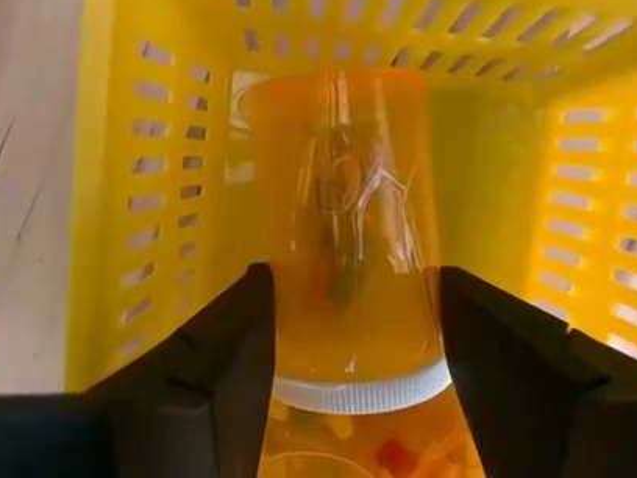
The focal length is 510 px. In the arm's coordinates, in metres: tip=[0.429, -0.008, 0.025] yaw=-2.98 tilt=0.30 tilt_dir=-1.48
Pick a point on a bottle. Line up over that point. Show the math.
Bottle: at (353, 253)
Spot straight below the gripper: (366, 284)
Error right in the picture ≈ -0.004 m
Error up in the picture ≈ 0.008 m
Picture right, in the arm's axes = (cos(yaw), sin(yaw)) = (cos(-2.98), sin(-2.98)) = (-0.987, -0.161)
Picture up, in the arm's axes = (-sin(yaw), cos(yaw)) = (0.161, -0.987)
Move = error right × picture right + error up × picture up = -0.004 × (-0.987, -0.161) + 0.008 × (0.161, -0.987) = (0.005, -0.007) m
Target = tip + move = (0.429, -0.008) + (0.005, -0.007) = (0.434, -0.015) m
Length of the move = √(0.005² + (-0.007)²) = 0.009 m
Already lined up (within 0.02 m)? 0.009 < 0.02, so yes
